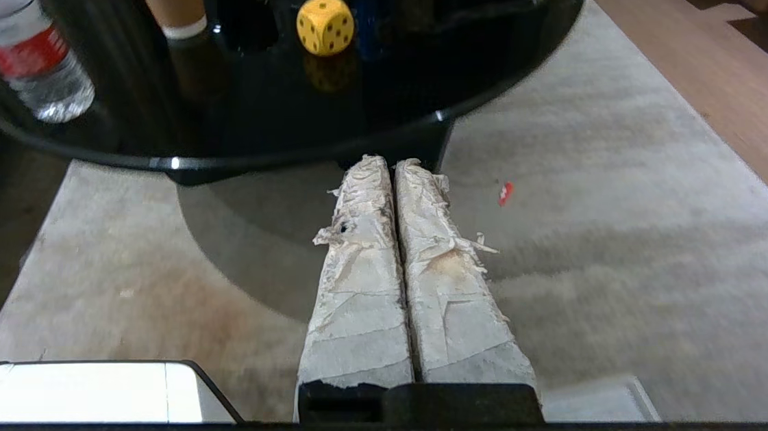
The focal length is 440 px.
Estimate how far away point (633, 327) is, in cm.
69.9
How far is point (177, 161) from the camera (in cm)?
42.7
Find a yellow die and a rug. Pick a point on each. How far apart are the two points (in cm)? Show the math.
Yellow die: at (325, 21), depth ~ 48.2 cm
Rug: at (638, 231), depth ~ 80.7 cm
Difference across the image ~ 61.3 cm
Depth difference = 80.7 - 48.2 = 32.5 cm
Total distance = sqrt(difference across the image**2 + depth difference**2) = sqrt(61.3**2 + 32.5**2) = 69.4 cm
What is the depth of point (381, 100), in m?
0.463
